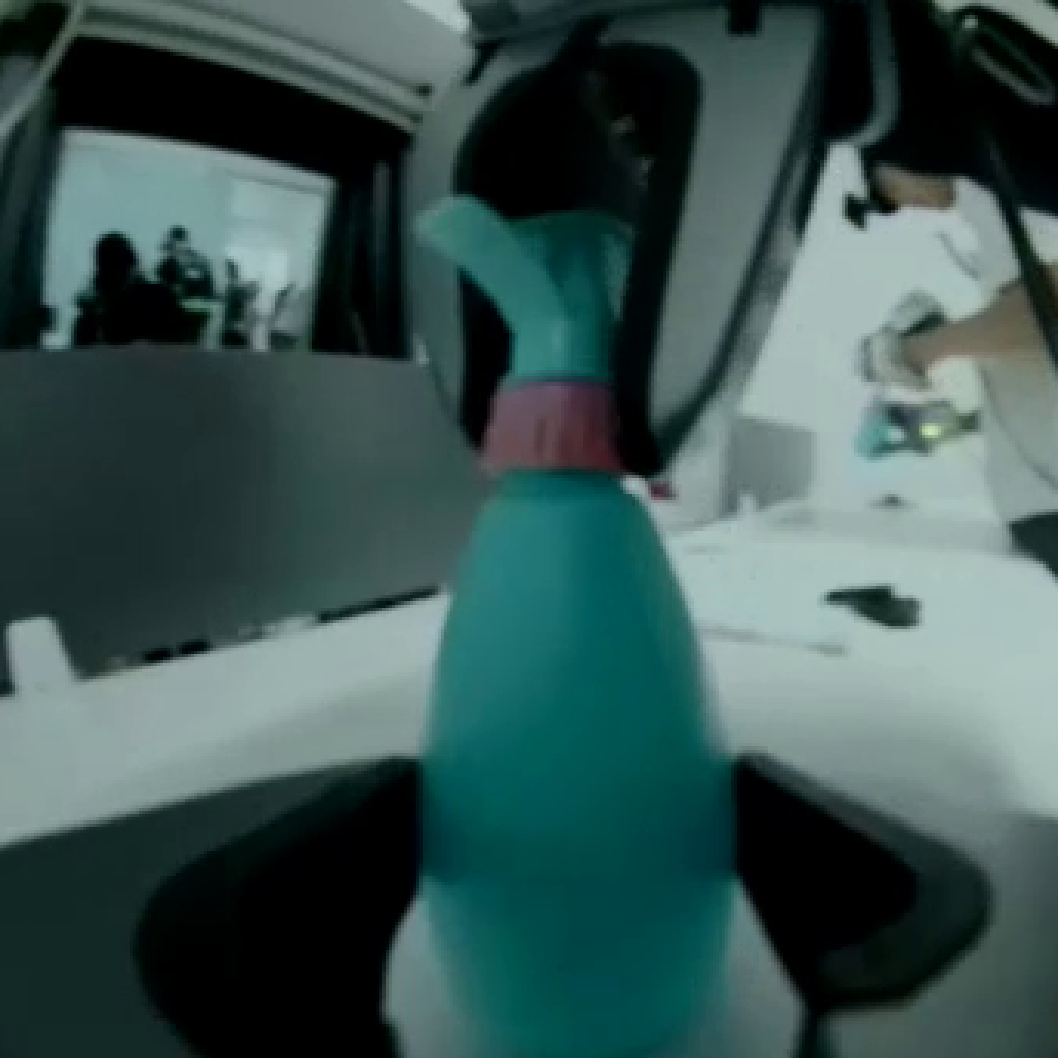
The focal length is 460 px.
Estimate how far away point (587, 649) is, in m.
0.068
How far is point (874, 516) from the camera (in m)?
1.016
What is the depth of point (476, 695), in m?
0.069
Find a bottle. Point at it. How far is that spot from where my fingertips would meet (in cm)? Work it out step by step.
Where the fingertips would meet: at (606, 744), depth ≈ 11.0 cm
Bottle: at (575, 775), depth ≈ 6.4 cm
Forward = object depth - fingertip depth = 6.4 - 11.0 = -4.6 cm
Right of the fingertips ≈ -0.8 cm
Down from the fingertips ≈ -1.7 cm
Total distance = sqrt(forward^2 + right^2 + down^2) = sqrt((-4.6)^2 + (-0.8)^2 + (-1.7)^2) = 5.0 cm
